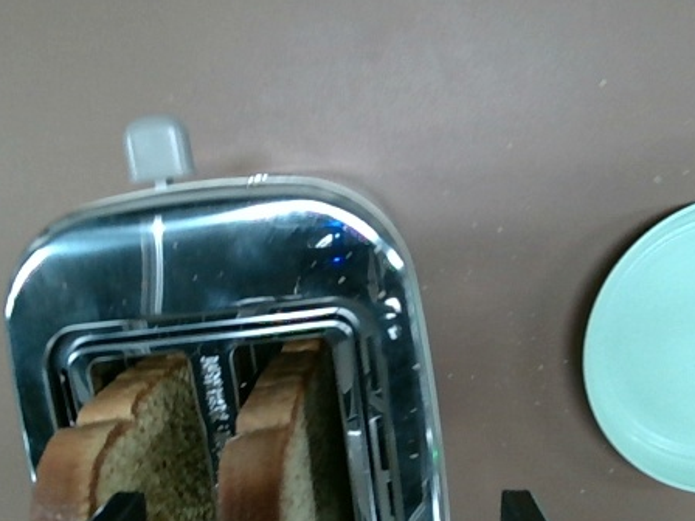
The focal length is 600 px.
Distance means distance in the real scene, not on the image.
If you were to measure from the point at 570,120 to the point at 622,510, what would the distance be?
0.891ft

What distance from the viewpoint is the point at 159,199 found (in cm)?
20.8

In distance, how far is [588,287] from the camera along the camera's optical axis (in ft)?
1.271

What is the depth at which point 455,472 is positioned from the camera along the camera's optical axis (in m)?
0.409

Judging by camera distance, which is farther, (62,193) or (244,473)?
(62,193)

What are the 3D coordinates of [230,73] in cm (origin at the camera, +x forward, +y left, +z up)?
(37.4, 7.2, 11.5)

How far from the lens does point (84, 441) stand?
190mm

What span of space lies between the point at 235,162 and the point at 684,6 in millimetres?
292

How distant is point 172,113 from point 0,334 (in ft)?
0.617

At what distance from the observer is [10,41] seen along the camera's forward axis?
375mm

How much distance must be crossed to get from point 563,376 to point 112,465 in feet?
0.988

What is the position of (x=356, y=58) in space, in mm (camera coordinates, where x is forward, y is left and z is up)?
(371, -5, 124)

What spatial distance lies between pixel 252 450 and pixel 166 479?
53mm

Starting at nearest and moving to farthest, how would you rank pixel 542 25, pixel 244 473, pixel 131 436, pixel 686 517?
pixel 244 473, pixel 131 436, pixel 542 25, pixel 686 517

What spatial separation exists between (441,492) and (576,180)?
234 mm

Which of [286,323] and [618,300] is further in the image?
[618,300]

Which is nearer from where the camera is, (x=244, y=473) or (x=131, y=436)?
(x=244, y=473)

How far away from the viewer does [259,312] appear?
0.206 m

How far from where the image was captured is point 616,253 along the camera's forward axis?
38.4 cm

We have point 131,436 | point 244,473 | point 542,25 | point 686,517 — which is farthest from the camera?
point 686,517

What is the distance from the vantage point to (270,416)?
0.201m

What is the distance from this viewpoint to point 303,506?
19.5 centimetres

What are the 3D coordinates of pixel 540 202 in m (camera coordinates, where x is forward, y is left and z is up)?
(0.380, -0.123, 0.037)
